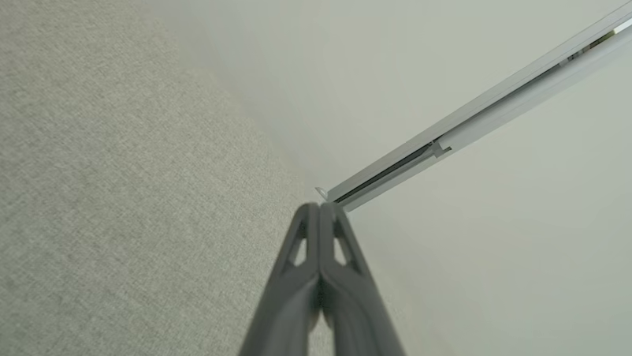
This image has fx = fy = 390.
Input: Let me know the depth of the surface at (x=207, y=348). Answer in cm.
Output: 20.5 cm, roughly.
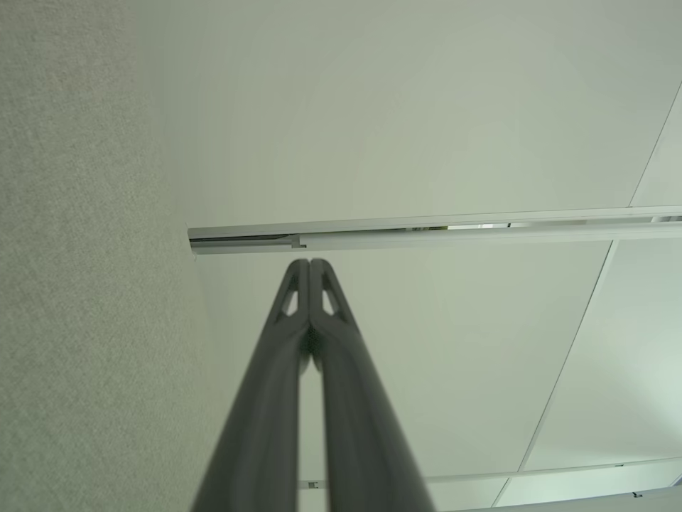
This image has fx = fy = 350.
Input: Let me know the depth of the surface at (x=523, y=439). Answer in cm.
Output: 116.0 cm, roughly.
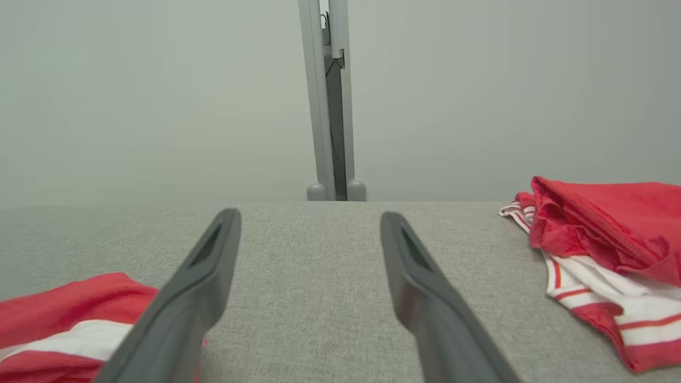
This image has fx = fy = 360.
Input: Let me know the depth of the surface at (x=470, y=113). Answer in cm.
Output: 69.2 cm, roughly.
